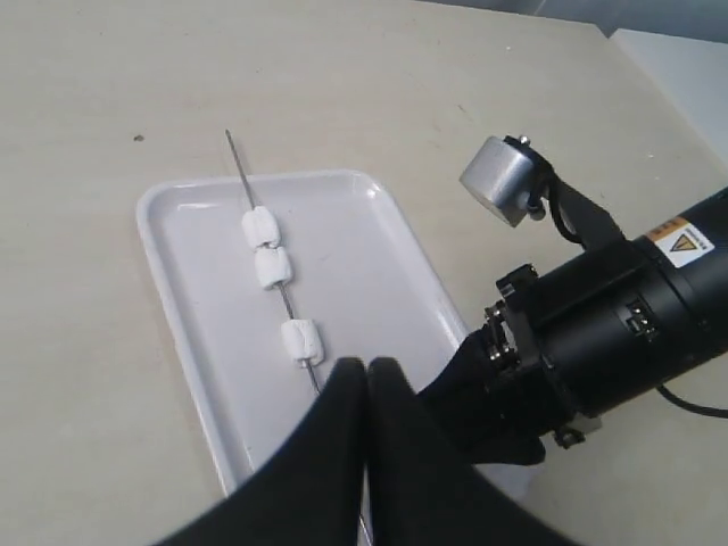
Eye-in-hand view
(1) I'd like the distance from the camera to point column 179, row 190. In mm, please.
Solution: It's about 363 mm away.
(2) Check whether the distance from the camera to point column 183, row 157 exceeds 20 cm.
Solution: yes
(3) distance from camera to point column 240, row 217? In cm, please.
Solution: Its depth is about 37.9 cm.
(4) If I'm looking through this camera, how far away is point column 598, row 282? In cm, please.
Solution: 22.1 cm or so.
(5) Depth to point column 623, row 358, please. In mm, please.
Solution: 212 mm, roughly.
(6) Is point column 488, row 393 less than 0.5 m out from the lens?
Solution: yes
